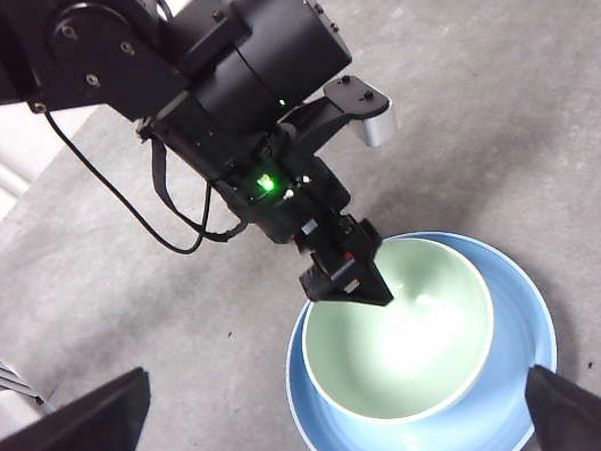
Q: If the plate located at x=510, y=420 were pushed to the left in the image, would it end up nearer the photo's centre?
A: yes
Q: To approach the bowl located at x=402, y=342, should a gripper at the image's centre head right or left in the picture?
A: right
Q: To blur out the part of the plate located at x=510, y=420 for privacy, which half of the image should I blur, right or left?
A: right
